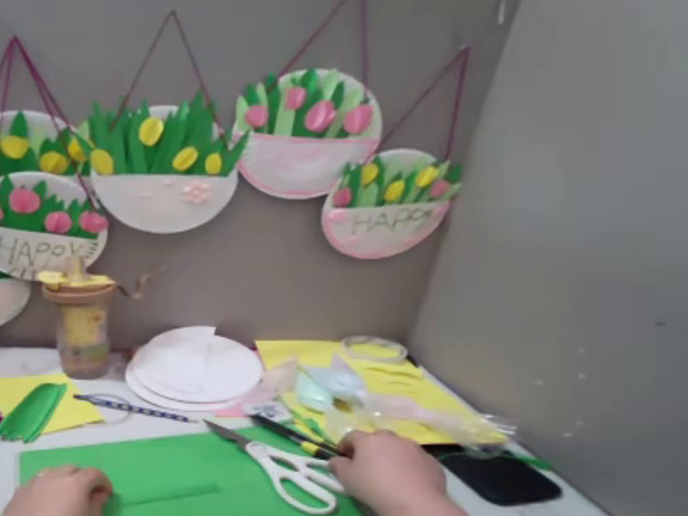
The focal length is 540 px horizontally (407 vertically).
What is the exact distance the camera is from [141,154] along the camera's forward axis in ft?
1.997

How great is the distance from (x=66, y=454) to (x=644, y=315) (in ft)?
1.823

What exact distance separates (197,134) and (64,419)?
457 mm

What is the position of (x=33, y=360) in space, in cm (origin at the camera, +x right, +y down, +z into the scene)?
(-40.9, 17.2, 63.9)

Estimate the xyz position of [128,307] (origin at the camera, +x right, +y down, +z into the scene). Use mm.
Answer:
(-283, 79, 703)

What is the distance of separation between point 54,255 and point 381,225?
1.391 feet

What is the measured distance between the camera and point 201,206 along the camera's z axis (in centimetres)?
66.3

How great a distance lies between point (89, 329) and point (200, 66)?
1.330 feet

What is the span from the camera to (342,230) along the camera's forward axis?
0.759 meters

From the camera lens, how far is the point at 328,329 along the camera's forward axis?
837mm

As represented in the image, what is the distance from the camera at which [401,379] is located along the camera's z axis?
764 millimetres

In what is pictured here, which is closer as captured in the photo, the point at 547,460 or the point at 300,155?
the point at 547,460

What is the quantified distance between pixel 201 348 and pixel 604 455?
458 millimetres

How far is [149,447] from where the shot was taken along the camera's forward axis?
50.1 cm

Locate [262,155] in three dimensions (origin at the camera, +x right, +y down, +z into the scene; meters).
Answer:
(-0.095, -0.157, 0.681)

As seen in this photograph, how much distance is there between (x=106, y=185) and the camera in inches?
23.32

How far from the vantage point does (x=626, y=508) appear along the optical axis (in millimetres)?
522

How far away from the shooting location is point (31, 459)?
43.6 cm

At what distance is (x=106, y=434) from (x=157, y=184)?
1.254ft
